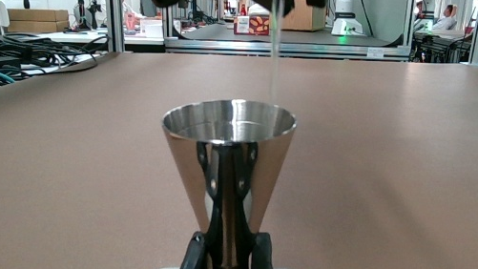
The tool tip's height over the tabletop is 48 millimetres.
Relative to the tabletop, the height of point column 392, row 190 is 0 millimetres.
